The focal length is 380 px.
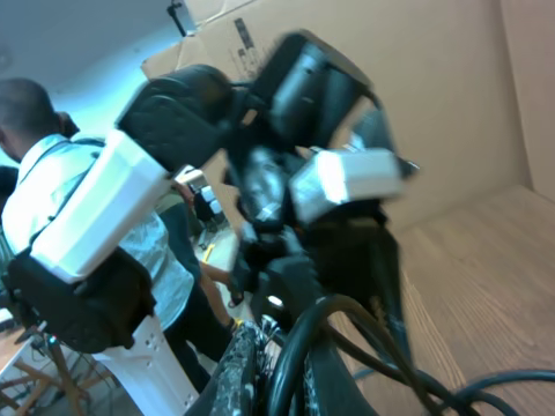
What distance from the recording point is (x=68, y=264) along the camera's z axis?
344 millimetres

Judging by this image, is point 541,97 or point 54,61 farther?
point 54,61

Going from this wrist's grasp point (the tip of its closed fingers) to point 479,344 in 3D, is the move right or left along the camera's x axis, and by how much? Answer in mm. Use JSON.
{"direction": "right", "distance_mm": 335}

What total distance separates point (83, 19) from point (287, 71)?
12.225 ft

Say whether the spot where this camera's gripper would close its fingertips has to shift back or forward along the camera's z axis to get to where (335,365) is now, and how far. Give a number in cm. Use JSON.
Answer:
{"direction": "back", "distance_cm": 2.4}

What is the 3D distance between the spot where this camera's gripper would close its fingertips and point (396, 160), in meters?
0.121

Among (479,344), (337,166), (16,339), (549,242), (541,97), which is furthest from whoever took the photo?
(16,339)

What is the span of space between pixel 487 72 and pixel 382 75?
262 millimetres

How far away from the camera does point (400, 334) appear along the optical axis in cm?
21.0

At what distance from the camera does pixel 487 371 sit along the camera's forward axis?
1.855 feet

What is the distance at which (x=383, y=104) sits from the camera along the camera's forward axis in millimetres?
912

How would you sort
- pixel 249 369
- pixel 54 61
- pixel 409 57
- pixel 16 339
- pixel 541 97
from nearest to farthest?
1. pixel 249 369
2. pixel 541 97
3. pixel 409 57
4. pixel 16 339
5. pixel 54 61

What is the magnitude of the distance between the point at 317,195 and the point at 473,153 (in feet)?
3.067

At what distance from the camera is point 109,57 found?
3.350m

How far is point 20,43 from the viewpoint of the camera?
3.298 meters

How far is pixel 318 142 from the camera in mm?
265

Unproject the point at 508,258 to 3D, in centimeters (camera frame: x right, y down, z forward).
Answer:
(48.1, 10.5, 75.3)

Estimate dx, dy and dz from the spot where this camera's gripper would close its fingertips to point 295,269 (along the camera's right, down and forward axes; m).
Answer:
(0.005, -0.001, 0.110)

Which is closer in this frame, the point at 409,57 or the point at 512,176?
the point at 409,57

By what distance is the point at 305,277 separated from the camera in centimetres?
20.4

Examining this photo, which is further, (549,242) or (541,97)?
(549,242)

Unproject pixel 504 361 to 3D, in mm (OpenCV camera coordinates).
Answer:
(357, 240, 567)

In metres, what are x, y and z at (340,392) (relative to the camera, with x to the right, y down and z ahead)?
(0.011, 0.031, 0.062)

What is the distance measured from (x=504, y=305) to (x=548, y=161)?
0.326 meters

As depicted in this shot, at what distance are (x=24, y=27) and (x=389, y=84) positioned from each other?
358.6cm

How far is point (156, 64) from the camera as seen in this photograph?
878 millimetres

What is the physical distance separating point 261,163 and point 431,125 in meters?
0.797
